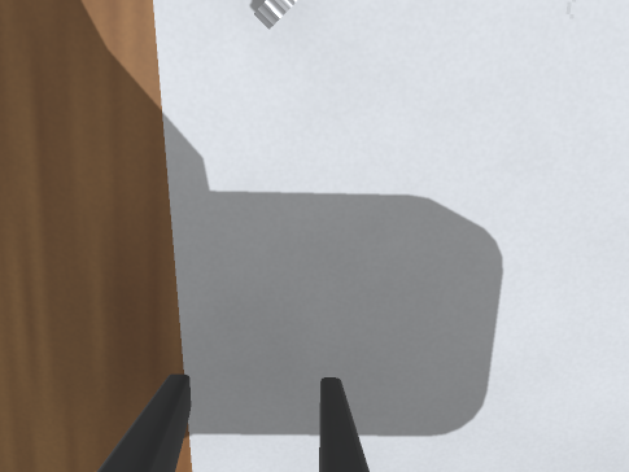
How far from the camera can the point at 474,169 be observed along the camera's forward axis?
0.341 ft

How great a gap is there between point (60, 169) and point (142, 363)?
35 millimetres

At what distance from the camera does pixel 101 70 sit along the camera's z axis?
0.10 meters

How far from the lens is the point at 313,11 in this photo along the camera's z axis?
0.10m

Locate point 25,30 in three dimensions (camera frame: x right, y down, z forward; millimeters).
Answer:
(-41, -29, 97)

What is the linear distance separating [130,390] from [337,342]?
3.7cm

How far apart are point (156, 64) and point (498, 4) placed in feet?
0.16

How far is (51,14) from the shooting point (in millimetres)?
96

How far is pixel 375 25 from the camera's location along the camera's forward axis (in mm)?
96

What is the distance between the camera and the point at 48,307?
0.11 meters

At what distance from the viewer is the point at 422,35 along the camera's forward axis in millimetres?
97

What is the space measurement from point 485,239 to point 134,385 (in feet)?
0.21

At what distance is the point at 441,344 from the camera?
11.5 cm

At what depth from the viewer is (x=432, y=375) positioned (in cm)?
11.7

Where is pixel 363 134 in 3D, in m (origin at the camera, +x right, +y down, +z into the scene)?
(0.007, -0.015, 0.102)

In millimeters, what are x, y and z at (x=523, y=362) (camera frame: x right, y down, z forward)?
(36, 22, 117)
